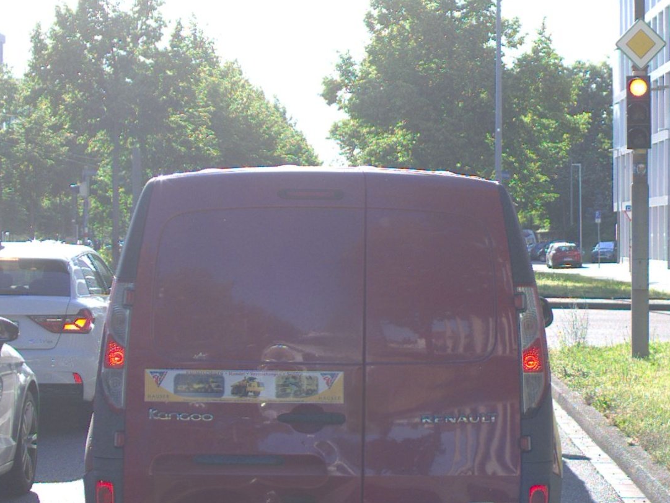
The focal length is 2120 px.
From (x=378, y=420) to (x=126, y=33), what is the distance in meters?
61.6

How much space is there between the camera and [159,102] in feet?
228

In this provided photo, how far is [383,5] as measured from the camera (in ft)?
228

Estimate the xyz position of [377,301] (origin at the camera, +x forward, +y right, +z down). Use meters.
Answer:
(7.49, 0.15, 0.18)

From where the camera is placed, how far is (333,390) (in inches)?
294

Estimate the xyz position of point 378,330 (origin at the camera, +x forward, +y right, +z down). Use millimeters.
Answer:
(7455, 152, 276)

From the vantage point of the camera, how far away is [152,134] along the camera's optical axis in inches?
2810

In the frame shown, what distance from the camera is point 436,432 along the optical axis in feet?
24.5

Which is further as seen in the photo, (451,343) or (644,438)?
(644,438)

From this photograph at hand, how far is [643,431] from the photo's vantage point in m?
15.2

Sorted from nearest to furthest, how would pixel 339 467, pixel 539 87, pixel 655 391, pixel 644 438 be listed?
pixel 339 467 < pixel 644 438 < pixel 655 391 < pixel 539 87

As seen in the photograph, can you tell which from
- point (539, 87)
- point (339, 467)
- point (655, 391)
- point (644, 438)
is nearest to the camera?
point (339, 467)

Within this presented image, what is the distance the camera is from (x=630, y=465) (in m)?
14.3

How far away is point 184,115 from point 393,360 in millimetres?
61641

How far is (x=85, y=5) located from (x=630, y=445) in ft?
186

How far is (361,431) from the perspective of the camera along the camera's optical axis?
7426 mm

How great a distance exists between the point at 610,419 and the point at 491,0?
5217cm

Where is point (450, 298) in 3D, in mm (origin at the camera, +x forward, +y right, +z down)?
(7498, 409, 165)

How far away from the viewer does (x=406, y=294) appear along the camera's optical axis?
7493mm

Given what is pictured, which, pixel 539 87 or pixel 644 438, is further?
pixel 539 87

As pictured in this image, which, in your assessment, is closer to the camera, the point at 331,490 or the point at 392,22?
the point at 331,490

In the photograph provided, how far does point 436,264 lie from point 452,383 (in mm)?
423

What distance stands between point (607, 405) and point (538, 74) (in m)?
48.9
